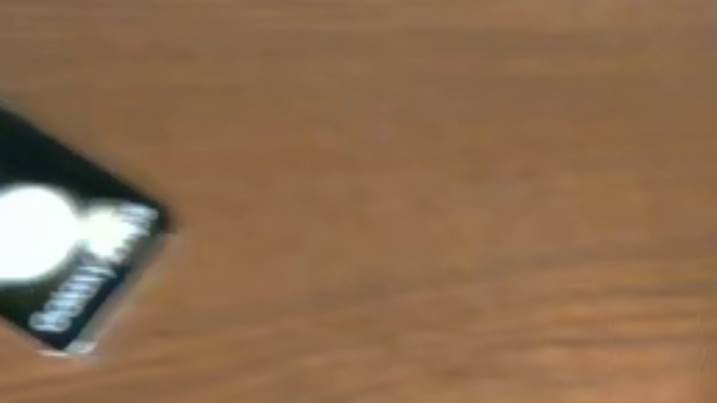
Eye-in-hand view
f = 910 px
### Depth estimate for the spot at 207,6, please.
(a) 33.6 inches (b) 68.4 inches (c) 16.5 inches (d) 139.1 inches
(c) 16.5 inches

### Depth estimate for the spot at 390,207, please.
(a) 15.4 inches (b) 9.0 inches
(a) 15.4 inches

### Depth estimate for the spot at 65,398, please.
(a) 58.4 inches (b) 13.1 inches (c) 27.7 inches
(b) 13.1 inches

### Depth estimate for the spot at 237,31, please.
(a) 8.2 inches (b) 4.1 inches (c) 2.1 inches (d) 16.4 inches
(d) 16.4 inches

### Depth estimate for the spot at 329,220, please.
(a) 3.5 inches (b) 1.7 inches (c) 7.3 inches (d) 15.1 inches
(d) 15.1 inches

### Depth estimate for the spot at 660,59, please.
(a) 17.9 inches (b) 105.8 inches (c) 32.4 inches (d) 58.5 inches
(a) 17.9 inches

